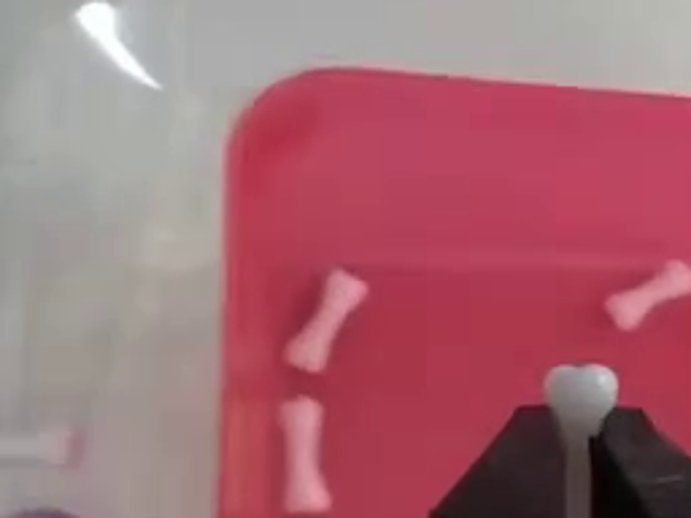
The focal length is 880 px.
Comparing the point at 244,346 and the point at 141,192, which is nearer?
the point at 244,346

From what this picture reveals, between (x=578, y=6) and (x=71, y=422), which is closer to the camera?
(x=71, y=422)

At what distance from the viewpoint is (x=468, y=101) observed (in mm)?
162

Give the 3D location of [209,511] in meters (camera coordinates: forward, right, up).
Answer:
(0.193, -0.028, -0.054)

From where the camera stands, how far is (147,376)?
0.203m

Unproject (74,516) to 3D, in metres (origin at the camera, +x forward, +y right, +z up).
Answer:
(0.191, -0.054, -0.053)

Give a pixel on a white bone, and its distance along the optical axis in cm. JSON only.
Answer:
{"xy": [581, 392], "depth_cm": 10.1}

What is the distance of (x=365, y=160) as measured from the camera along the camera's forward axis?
17.6 cm

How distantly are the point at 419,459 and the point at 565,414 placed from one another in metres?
0.100

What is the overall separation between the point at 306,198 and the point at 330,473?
0.060m

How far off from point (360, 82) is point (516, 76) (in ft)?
0.316

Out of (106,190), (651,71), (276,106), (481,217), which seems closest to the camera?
(276,106)

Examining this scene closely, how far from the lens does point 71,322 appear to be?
0.207 metres

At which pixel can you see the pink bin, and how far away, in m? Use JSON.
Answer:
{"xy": [462, 152], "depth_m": 0.174}

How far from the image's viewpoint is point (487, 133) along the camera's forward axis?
169 mm

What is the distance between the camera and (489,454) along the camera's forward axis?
0.289 ft

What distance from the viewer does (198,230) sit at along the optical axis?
0.218m

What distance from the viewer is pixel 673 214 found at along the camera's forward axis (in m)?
0.195

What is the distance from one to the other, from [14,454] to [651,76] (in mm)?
187
